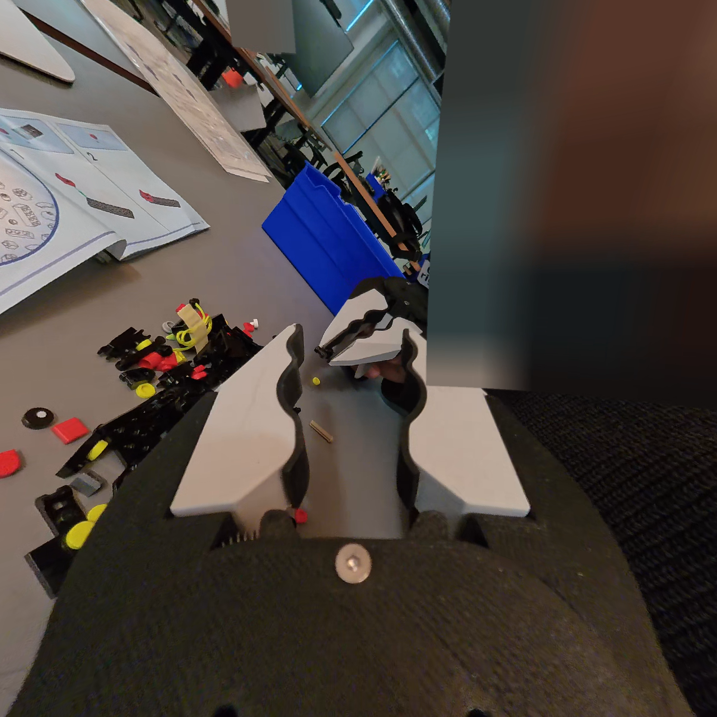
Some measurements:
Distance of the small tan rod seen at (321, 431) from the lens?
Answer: approx. 24.8 centimeters
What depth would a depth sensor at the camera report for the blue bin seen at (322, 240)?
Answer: approx. 40.2 centimeters
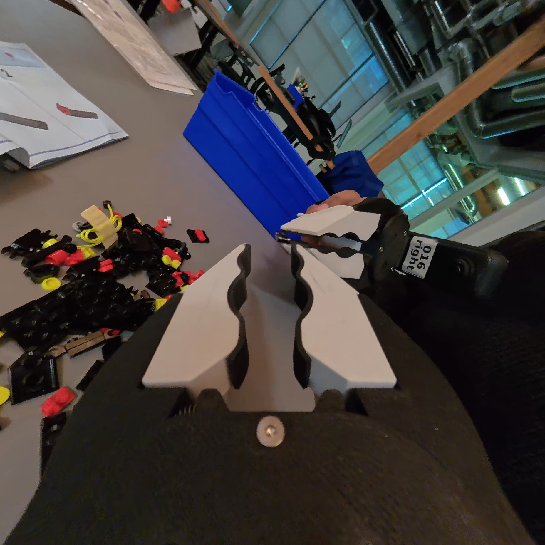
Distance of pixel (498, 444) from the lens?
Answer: approx. 18.6 centimeters
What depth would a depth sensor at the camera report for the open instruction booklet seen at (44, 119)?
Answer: approx. 19.4 centimeters
